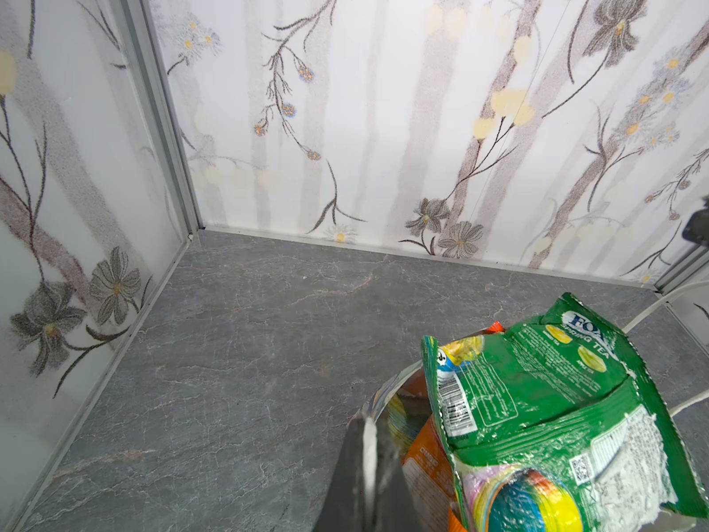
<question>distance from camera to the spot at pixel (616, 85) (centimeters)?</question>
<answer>Around 47.9 cm.</answer>
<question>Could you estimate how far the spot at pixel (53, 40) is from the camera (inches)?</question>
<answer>It's about 13.2 in away.</answer>
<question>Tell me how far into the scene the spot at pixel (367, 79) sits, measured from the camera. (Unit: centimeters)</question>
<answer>It's roughly 48.2 cm from the lens.</answer>
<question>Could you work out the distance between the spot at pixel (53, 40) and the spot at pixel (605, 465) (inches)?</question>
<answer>approx 23.1 in</answer>
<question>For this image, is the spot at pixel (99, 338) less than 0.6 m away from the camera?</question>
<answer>yes</answer>
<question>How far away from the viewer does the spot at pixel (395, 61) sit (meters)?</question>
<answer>Approximately 0.466 m.</answer>
